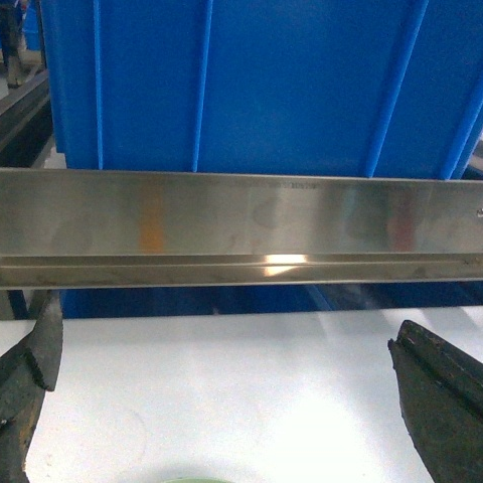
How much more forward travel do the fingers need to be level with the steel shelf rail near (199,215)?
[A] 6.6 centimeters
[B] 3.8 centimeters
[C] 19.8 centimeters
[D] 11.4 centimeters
[C] 19.8 centimeters
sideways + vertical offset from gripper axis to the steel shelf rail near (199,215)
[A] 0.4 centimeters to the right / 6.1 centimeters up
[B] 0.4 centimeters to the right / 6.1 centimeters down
[B] 0.4 centimeters to the right / 6.1 centimeters down
